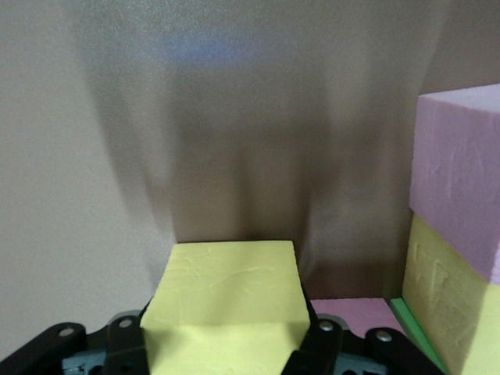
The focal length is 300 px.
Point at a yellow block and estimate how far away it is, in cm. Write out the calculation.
Pixel: (226, 312)
Edge pixels: (148, 307), (306, 307)
Size in the image = 306 − 148 = 158 px
Real size ≈ 6.3 cm
Depth = focal length × real size / size in the image = 300 × 6.3 / 158 = 12.0 cm
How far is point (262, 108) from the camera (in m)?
0.14
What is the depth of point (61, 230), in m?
0.16
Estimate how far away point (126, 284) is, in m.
0.18
